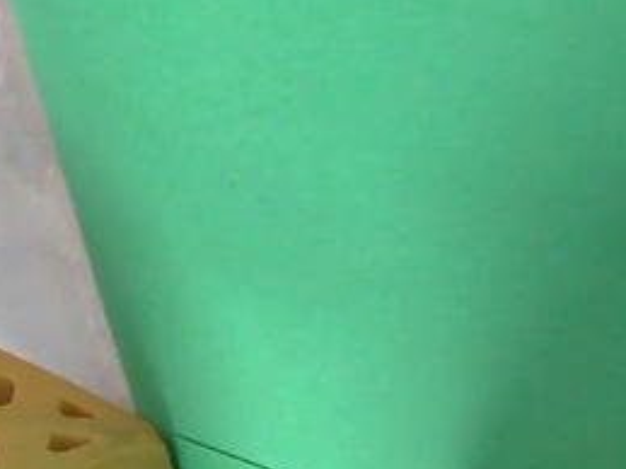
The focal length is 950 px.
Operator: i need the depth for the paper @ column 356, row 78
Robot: About 8.5 centimeters.
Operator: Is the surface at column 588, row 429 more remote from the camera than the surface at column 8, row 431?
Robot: Nope.
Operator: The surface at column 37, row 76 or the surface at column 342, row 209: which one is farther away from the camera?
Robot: The surface at column 37, row 76.
